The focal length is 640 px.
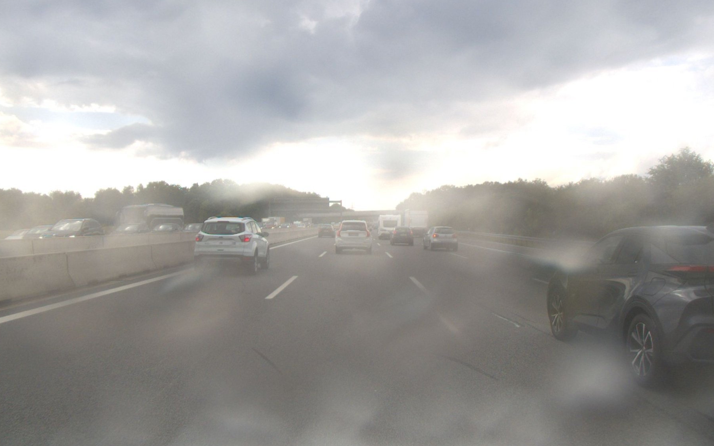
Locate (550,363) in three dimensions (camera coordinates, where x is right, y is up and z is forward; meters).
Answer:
(2.17, -1.50, 7.11)

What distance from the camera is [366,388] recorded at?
6086 mm

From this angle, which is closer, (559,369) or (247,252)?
(559,369)

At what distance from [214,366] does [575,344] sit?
184 inches

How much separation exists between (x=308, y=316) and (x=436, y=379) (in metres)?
4.78

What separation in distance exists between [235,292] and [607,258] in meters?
9.54

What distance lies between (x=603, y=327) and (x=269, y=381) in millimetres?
3845

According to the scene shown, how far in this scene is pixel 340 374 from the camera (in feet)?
21.8

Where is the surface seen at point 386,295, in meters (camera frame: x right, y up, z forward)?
(0.64, -1.52, 14.06)

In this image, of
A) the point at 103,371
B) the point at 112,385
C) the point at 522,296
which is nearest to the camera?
the point at 112,385

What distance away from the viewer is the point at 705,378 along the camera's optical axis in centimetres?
505

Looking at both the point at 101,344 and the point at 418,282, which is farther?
the point at 418,282

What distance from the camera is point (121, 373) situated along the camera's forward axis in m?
6.69

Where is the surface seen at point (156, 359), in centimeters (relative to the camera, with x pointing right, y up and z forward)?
(-227, -147, 725)

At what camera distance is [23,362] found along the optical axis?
7144mm

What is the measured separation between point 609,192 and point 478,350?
7051cm

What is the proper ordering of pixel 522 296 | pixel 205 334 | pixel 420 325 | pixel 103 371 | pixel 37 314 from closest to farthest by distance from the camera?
pixel 103 371
pixel 205 334
pixel 420 325
pixel 37 314
pixel 522 296

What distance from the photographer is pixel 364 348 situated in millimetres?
7986

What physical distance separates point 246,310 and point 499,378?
6071 mm

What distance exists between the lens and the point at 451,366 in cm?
695

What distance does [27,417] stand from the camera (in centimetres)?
521

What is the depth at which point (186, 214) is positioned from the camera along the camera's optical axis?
17.0 metres

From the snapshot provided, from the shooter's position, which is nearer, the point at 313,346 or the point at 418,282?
the point at 313,346
